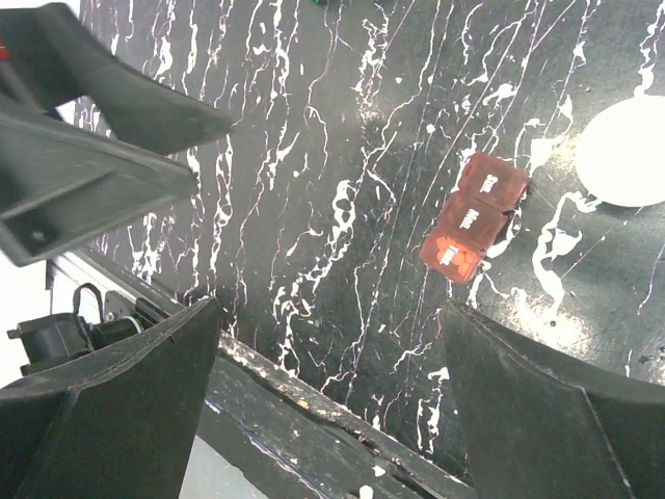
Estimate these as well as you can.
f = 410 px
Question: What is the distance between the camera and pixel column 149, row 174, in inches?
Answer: 7.0in

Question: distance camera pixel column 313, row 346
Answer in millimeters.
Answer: 394mm

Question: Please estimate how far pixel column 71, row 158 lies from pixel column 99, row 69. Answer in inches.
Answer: 4.3in

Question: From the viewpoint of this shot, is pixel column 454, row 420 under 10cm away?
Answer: no

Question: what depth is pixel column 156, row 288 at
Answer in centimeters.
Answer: 54.6cm

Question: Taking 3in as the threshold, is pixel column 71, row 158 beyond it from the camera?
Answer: yes

